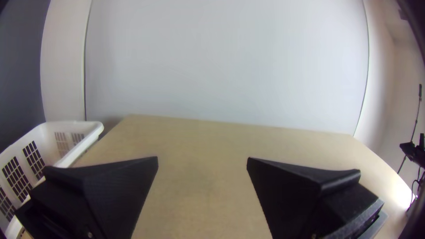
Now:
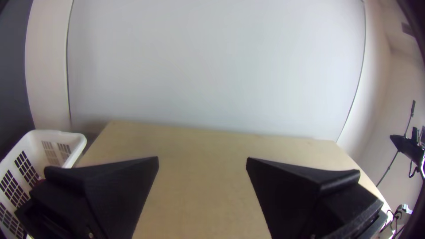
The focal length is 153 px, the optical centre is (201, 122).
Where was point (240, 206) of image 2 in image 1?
hidden
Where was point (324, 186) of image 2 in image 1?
on the gripper
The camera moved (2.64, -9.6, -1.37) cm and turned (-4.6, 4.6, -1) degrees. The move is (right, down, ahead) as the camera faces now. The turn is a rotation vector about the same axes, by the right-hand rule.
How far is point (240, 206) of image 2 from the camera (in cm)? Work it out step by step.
In image 1: hidden, so can't triangulate
Estimated depth ≈ 29.7 cm
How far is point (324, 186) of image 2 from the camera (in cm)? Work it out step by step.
In image 1: it moves with the camera, so can't triangulate
Estimated depth ≈ 4.0 cm
